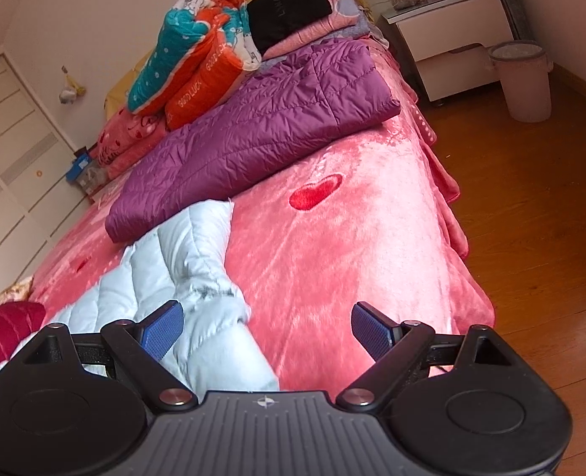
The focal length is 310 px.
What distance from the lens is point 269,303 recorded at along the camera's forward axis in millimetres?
222

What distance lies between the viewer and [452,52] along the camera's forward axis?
1.053 m

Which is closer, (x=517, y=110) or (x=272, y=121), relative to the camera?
(x=272, y=121)

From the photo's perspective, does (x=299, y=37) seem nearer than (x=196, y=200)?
No

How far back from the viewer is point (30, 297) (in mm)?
811

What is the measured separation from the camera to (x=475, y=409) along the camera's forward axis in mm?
48

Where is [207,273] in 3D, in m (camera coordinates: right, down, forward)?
(-0.067, 0.028, 0.237)

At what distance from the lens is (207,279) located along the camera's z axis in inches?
9.03

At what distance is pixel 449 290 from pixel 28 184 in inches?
117.47

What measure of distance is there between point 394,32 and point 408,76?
0.251m

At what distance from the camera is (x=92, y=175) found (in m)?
2.210

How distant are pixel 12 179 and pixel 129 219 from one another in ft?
8.325

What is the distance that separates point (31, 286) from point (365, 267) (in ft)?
4.056

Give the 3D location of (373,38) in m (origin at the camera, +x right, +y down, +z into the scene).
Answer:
(0.339, -0.815, 1.057)

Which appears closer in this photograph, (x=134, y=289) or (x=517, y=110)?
(x=134, y=289)

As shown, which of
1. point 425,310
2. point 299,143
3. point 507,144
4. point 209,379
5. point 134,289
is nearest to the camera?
point 209,379

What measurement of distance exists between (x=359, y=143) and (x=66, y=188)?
2.910 meters

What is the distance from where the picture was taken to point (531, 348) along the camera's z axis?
1.465ft

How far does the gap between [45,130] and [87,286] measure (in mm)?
2772

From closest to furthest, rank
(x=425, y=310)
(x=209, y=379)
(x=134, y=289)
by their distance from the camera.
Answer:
1. (x=209, y=379)
2. (x=425, y=310)
3. (x=134, y=289)

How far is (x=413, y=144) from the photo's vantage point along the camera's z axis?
14.77 inches

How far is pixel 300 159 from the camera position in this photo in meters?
0.406

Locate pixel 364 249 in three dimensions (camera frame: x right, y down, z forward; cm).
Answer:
(5.3, 0.8, 22.5)
